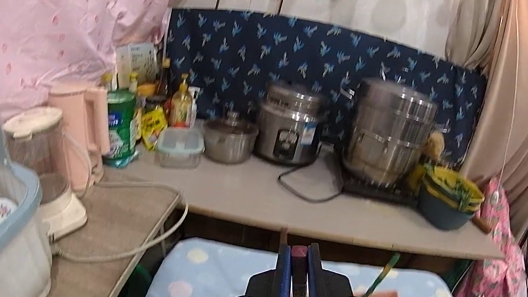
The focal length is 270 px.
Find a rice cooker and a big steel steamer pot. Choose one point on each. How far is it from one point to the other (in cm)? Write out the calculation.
Rice cooker: at (289, 130), depth ≈ 87.4 cm
Big steel steamer pot: at (389, 134), depth ≈ 78.8 cm
Offset in the image plane ≈ 30.5 cm
Depth offset = 87.4 - 78.8 = 8.6 cm
Straight-line distance = √(offset in the image plane² + depth offset²) = √(30.5² + 8.6²) = 31.7 cm
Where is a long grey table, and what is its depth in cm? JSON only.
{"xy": [263, 198], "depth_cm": 74.6}
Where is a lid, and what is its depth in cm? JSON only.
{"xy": [231, 123], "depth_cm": 86.0}
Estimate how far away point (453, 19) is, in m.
1.01
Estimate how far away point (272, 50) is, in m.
1.02
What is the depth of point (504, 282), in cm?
81.2
